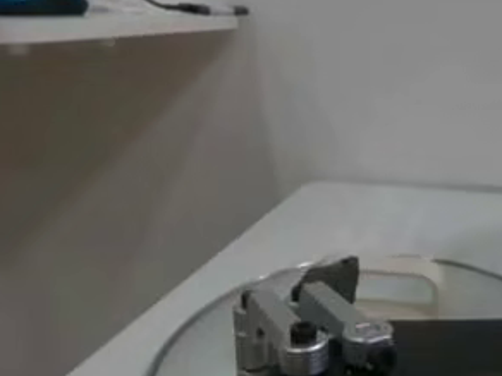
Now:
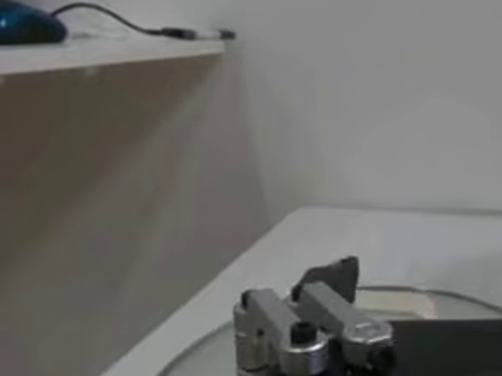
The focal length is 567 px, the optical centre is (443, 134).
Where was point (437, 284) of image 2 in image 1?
[445, 255]
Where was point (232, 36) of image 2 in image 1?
[246, 13]
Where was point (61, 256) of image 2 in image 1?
[78, 226]
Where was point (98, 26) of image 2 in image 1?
[118, 0]
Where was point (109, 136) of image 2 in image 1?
[125, 109]
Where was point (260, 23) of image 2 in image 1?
[273, 0]
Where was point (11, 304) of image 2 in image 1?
[31, 271]
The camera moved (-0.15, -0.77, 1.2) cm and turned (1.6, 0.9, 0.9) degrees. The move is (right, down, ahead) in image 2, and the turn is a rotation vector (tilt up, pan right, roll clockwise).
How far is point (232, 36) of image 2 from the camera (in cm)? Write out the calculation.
In image 1: (246, 13)
Lens distortion: small
Corrected for the turn = (246, 13) rotated by (-1.6, -0.9, -0.9) degrees = (235, 32)
Parallax in y = 32 - 36 = -4 px, too small to triangulate
Depth ~ 69.4 cm
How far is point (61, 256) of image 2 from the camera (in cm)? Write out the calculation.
In image 1: (78, 226)
Lens distortion: too large to triangulate
Depth ~ 77.8 cm
